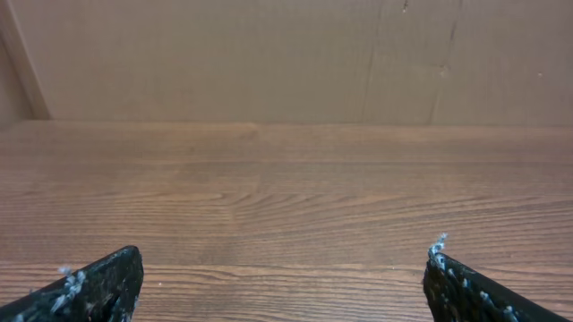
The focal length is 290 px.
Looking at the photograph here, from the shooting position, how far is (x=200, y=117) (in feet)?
2.039

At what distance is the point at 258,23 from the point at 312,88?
158 millimetres

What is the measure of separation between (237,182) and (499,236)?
1.109ft

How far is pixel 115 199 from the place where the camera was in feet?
1.276

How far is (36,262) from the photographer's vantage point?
0.298 m

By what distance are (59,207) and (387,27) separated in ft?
1.943

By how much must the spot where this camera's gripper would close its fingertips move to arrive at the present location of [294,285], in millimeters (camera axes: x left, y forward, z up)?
(-7, 184, -86)

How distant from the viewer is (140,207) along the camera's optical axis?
37.6 cm

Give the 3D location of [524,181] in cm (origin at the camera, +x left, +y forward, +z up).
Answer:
(-35.9, 43.6, -3.0)

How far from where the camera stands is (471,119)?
62.1cm

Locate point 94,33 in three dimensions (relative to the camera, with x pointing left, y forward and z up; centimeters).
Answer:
(36.5, 54.4, 24.2)

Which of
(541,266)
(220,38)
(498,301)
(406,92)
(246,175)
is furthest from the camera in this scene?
(406,92)

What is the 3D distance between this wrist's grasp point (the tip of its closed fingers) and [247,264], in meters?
0.221

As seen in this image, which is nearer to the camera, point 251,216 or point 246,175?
point 251,216

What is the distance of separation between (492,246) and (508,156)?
0.262 meters

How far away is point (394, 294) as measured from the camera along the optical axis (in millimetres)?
272

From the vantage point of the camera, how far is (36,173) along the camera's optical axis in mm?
443

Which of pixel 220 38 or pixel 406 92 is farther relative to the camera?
pixel 406 92

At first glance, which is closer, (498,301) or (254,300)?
(498,301)

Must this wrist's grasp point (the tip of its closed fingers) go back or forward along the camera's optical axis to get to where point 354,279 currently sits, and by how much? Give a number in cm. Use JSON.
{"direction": "forward", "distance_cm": 19.0}

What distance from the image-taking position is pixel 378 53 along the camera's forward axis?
1.824ft

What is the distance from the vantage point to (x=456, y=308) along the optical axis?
0.079 meters

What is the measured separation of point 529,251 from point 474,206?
8.1 cm

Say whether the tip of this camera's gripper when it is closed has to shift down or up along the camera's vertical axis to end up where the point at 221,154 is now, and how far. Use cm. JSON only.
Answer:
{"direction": "up", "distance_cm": 4.6}

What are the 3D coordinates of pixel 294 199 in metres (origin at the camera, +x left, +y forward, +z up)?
(-0.009, 0.395, -0.051)

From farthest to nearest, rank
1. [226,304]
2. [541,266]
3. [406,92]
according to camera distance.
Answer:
[406,92]
[541,266]
[226,304]

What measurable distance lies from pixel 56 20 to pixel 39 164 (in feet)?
0.910
